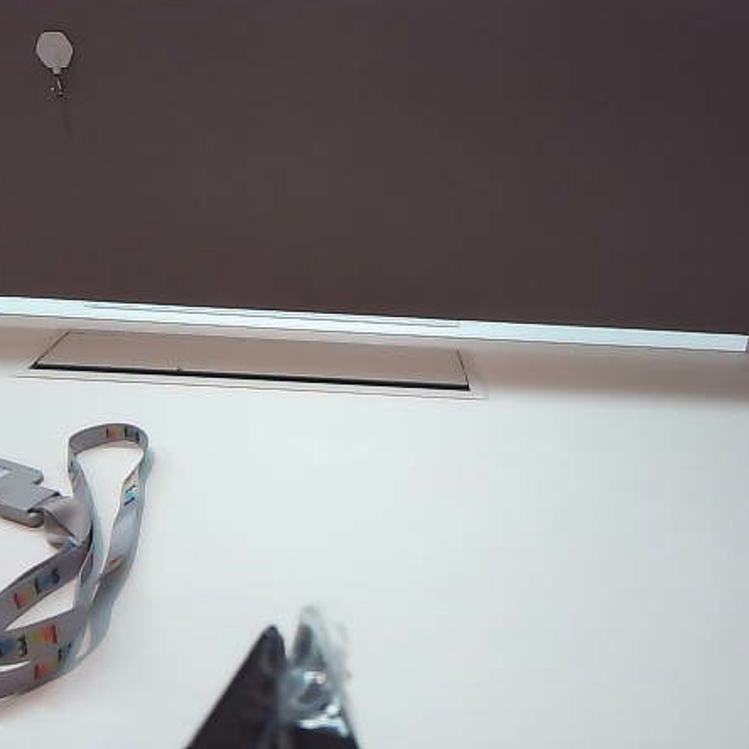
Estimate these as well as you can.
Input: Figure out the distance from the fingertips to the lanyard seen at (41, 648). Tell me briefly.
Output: Around 284 millimeters to the lanyard.
